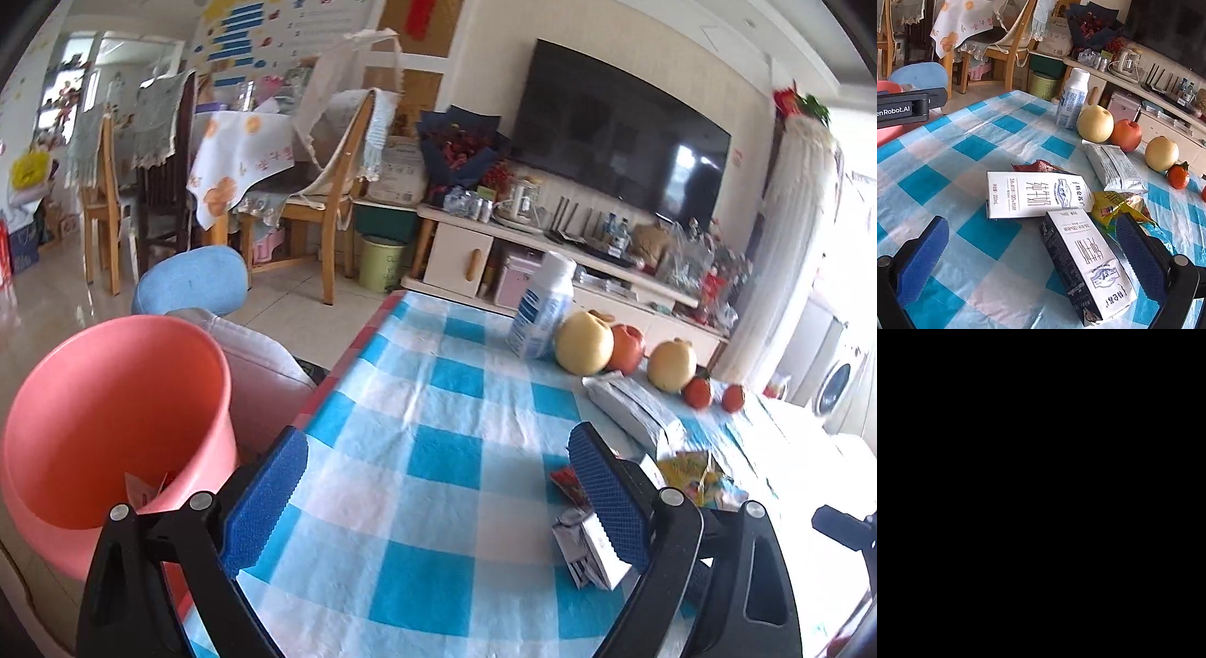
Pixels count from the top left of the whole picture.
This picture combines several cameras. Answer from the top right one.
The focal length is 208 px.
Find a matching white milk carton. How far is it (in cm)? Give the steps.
Position in the image: (1038, 196)
Endpoints: (1040, 172), (1040, 216)
Size in the image = 216 − 172 = 44 px
Physical size ≈ 5.3 cm
Depth = focal length × physical size ÷ size in the image = 208 × 5.3 ÷ 44 = 25.1 cm
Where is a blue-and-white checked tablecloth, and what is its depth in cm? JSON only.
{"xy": [980, 147], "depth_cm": 34.2}
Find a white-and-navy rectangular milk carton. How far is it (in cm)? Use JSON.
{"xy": [1089, 266], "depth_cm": 17.7}
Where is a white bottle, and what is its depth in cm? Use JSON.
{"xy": [1071, 99], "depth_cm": 42.5}
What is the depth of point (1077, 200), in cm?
25.6
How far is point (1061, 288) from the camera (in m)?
0.184
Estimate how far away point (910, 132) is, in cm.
31.7
